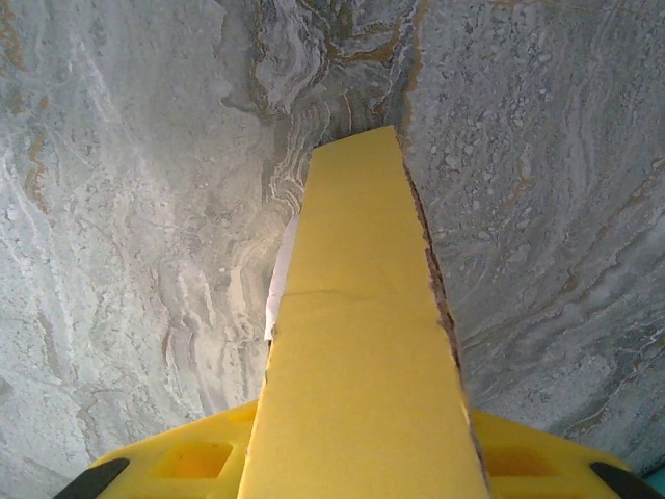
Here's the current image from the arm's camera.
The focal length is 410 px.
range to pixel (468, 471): 5.5 centimetres.
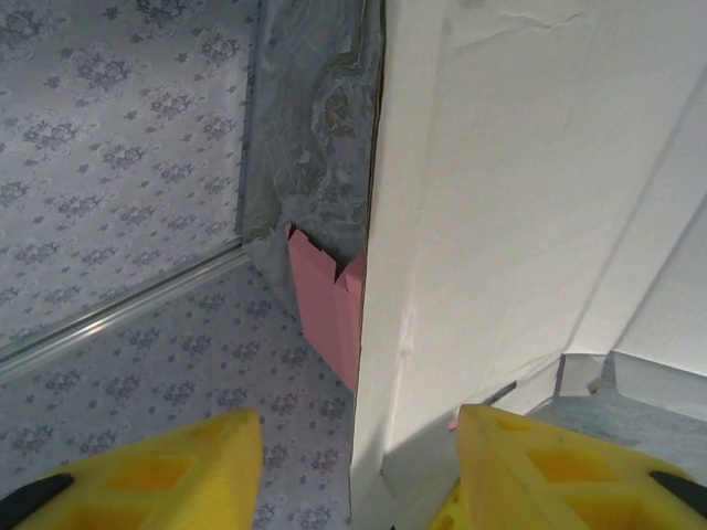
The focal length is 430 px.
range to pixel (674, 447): 32.6 centimetres.
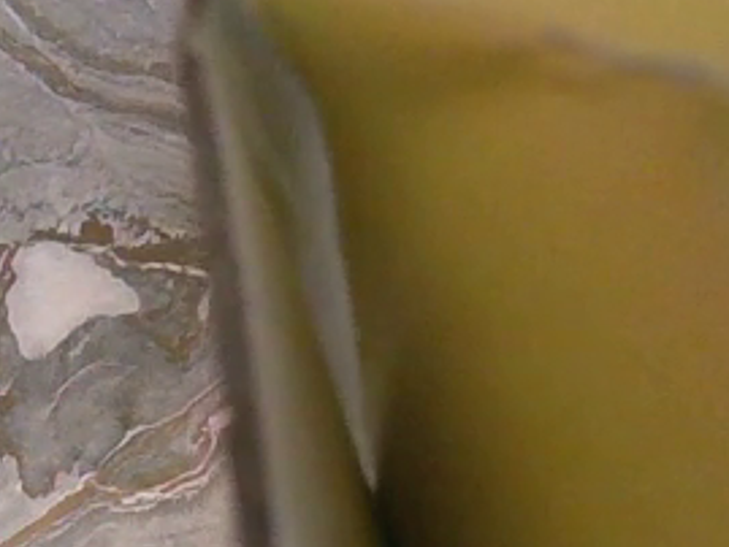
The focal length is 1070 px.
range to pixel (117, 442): 19.1 centimetres.
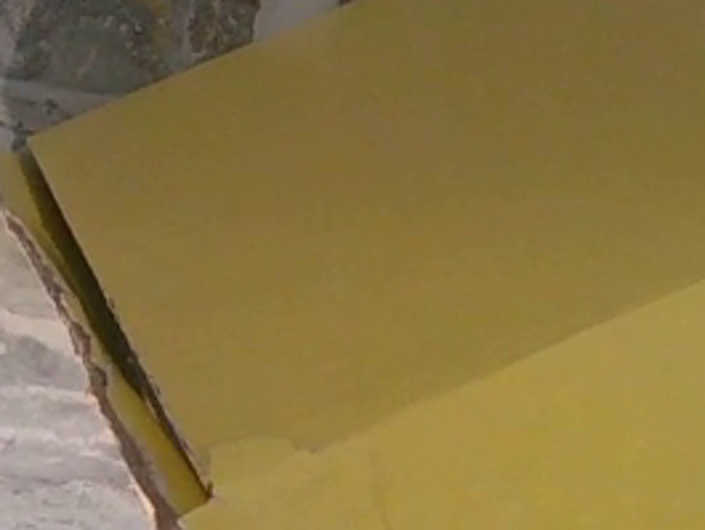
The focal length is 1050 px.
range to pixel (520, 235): 10.0 centimetres.
